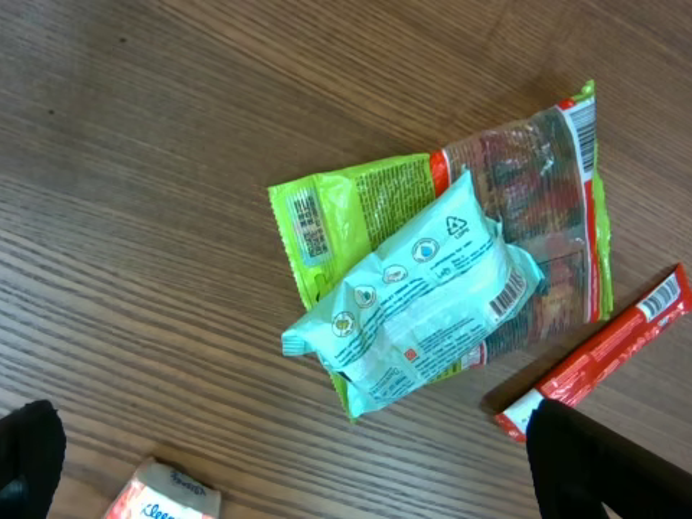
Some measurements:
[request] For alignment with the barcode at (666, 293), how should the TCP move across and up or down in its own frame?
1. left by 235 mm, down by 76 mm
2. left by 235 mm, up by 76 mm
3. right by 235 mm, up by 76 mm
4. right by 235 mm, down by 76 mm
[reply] 4.
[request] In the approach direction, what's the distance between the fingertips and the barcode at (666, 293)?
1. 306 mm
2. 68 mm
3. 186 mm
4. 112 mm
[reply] 3.
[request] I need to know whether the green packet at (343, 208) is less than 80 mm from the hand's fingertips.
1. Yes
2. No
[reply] 2.
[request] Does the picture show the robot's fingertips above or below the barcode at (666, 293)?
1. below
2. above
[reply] 1.
